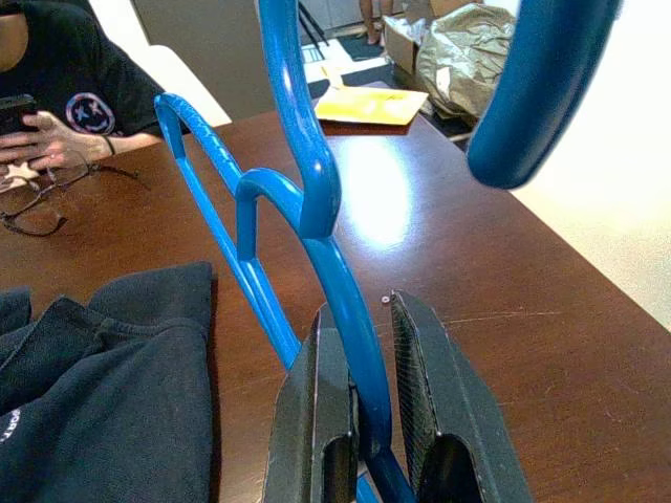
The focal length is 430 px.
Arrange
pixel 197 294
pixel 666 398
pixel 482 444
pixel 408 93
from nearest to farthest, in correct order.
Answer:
pixel 482 444, pixel 666 398, pixel 197 294, pixel 408 93

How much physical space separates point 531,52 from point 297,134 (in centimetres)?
3.8

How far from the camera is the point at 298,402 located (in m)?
0.07

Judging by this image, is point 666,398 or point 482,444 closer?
point 482,444

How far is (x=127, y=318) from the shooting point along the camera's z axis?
32.0 cm

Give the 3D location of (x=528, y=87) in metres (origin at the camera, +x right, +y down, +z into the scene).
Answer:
(0.029, -0.024, 0.064)

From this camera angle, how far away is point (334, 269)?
7.6 centimetres

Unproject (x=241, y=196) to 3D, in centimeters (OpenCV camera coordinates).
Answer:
(-2.5, -1.3, 11.3)

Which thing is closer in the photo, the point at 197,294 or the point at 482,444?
the point at 482,444

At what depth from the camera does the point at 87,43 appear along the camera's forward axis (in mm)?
792

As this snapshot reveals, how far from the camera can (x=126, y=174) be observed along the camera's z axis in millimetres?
575

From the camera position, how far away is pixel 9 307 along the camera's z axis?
0.34 m

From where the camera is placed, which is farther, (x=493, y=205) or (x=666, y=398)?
(x=493, y=205)

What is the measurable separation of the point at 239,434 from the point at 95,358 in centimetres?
11.6

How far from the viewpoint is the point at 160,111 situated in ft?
0.57

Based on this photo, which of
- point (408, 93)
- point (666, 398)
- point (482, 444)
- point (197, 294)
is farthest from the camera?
point (408, 93)

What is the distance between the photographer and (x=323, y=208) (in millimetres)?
72

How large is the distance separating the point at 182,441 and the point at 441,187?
0.30m

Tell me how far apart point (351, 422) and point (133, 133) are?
92.1cm

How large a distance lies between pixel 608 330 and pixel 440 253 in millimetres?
125

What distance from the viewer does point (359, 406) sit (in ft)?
0.25

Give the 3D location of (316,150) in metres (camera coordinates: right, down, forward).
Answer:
(-0.003, -0.016, 0.069)

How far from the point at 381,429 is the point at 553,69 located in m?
0.07
